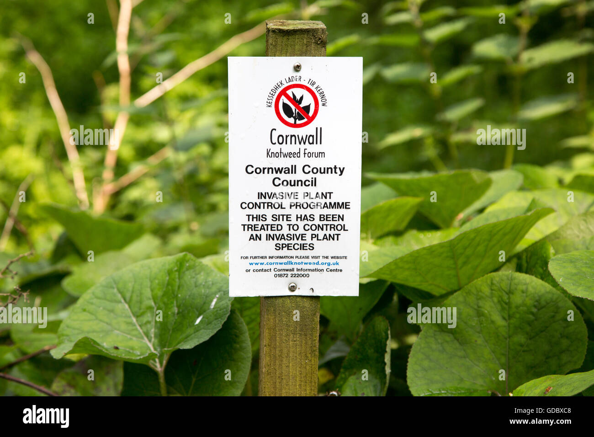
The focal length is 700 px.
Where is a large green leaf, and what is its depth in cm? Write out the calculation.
Pixel: (459, 256)
Edge pixels: (370, 276), (550, 211)
Size in pixels = sqrt((550 - 370)**2 + (276 - 211)**2) = 191 px
Physical size ~ 24.1 cm
Distance from the camera = focal length * physical size / size in pixels = 700 * 24.1 / 191 = 88.3 cm
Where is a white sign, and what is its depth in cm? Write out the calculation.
Pixel: (294, 176)
Edge pixels: (293, 294), (294, 58)
Size in pixels = sqrt((294 - 293)**2 + (294 - 58)**2) = 236 px
Physical size ~ 27.0 cm
Distance from the camera = focal length * physical size / size in pixels = 700 * 27.0 / 236 = 80.1 cm
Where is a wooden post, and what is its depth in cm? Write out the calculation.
Pixel: (279, 311)
Edge pixels: (288, 394), (297, 23)
Size in pixels = sqrt((297 - 288)**2 + (394 - 23)**2) = 371 px
Physical size ~ 43.5 cm
Distance from the camera = focal length * physical size / size in pixels = 700 * 43.5 / 371 = 82.1 cm
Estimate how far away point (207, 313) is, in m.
0.866
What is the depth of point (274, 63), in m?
0.792
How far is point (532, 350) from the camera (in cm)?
83.1
